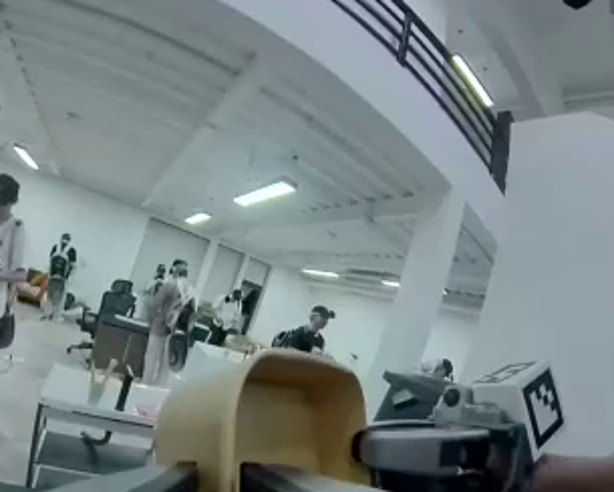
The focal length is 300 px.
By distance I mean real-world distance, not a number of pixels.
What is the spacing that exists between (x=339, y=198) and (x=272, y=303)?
98.57 inches

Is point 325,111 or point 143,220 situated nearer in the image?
point 325,111

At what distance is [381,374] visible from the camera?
205.7 centimetres

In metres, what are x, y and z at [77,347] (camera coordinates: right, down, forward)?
(-2.906, 1.211, 3.002)

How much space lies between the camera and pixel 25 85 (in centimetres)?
225.2

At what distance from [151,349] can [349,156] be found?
2.774m

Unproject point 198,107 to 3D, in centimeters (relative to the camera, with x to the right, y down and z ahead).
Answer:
(-89.1, -126.4, 258.8)

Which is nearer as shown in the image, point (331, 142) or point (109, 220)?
point (331, 142)

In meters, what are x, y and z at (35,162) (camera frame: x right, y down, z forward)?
(-4.262, -1.679, 3.814)

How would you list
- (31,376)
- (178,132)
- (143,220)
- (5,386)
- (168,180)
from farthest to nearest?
(143,220)
(168,180)
(178,132)
(31,376)
(5,386)

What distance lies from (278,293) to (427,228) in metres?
3.663

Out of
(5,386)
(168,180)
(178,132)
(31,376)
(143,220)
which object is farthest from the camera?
(143,220)

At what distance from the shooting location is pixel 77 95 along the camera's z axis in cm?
250.9

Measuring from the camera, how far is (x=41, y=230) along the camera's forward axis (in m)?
3.898

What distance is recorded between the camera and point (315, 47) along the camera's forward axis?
155.4cm

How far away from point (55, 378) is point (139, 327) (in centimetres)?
209.9

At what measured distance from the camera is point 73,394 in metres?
0.895

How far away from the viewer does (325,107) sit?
2.292 metres

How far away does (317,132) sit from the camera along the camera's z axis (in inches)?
103.17

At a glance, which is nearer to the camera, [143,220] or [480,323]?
[480,323]

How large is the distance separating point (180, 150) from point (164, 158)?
67.5 cm

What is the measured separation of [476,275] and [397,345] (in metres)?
2.865

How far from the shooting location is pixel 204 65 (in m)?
2.052
